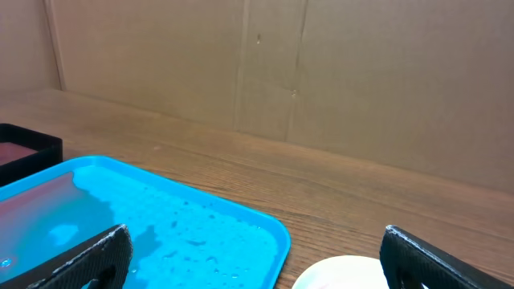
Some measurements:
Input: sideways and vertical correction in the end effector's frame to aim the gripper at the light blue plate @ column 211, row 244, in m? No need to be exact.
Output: left 0.06, then down 0.18
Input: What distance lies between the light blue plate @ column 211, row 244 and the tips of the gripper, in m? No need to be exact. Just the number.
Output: 0.26
